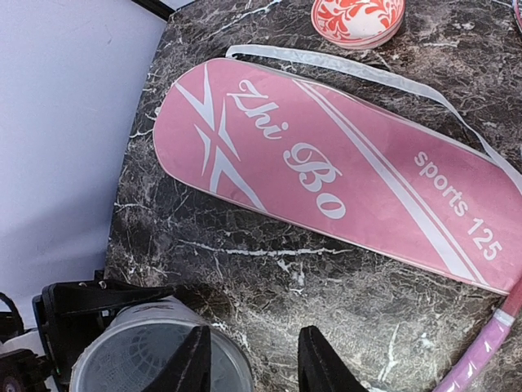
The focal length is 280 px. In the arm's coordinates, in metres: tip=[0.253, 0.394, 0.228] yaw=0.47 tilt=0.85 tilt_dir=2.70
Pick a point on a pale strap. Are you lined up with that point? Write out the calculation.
Pale strap: pixel (316, 59)
Going straight down, the gripper lands at: (373, 276)
Error right in the image ≈ -0.044 m
Error up in the image ≈ 0.274 m
Image right, in the arm's axes = (cos(yaw), sin(yaw)) = (cos(0.47), sin(0.47)) = (0.892, 0.453)
Image up, in the arm's axes = (-sin(yaw), cos(yaw)) = (-0.453, 0.892)
Move = error right × image right + error up × image up = -0.044 × (0.892, 0.453) + 0.274 × (-0.453, 0.892) = (-0.163, 0.224) m
Goal = tip + move = (0.253, 0.394) + (-0.163, 0.224) = (0.090, 0.618) m
Length of the move = √((-0.163)² + 0.224²) = 0.277 m
Lined up (within 0.02 m)? 0.277 ≥ 0.02, so no
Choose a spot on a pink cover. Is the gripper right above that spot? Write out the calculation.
Pink cover: pixel (283, 146)
Going straight down, the gripper lands at: (373, 276)
Error right in the image ≈ -0.101 m
Error up in the image ≈ 0.160 m
Image right, in the arm's axes = (cos(yaw), sin(yaw)) = (cos(0.47), sin(0.47)) = (0.892, 0.453)
Image up, in the arm's axes = (-sin(yaw), cos(yaw)) = (-0.453, 0.892)
Move = error right × image right + error up × image up = -0.101 × (0.892, 0.453) + 0.160 × (-0.453, 0.892) = (-0.163, 0.097) m
Goal = tip + move = (0.253, 0.394) + (-0.163, 0.097) = (0.090, 0.491) m
Length of the move = √((-0.163)² + 0.097²) = 0.190 m
Lined up (within 0.02 m)? 0.190 ≥ 0.02, so no
